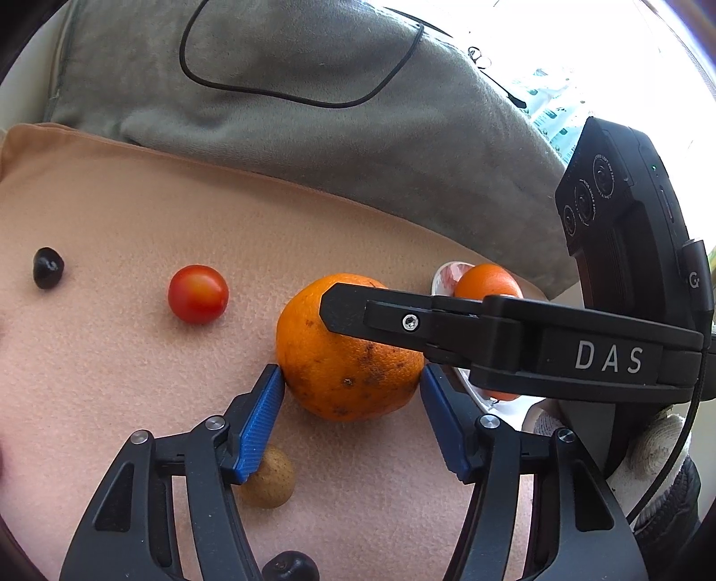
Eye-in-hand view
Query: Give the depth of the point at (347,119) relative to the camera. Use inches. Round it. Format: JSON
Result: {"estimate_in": 7}
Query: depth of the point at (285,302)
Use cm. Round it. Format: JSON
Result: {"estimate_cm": 17}
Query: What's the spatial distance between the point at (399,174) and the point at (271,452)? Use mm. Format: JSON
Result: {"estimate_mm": 227}
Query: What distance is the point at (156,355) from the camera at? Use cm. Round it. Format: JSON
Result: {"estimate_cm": 11}
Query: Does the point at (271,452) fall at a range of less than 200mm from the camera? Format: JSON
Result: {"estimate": true}
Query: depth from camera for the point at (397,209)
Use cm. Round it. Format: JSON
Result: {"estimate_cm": 26}
